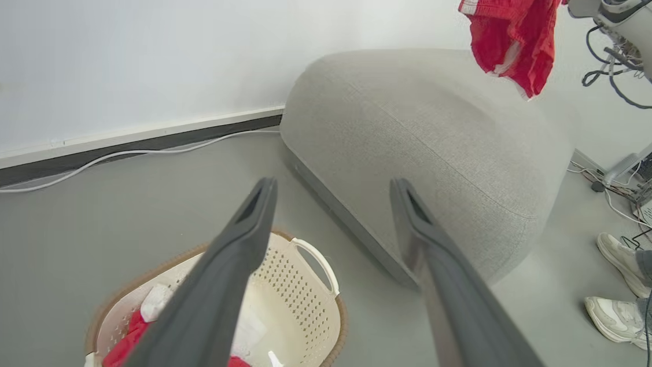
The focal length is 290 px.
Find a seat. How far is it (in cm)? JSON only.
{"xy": [427, 145], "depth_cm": 44.4}
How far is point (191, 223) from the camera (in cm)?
51.6
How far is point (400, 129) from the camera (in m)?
0.463
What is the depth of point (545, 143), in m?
0.554
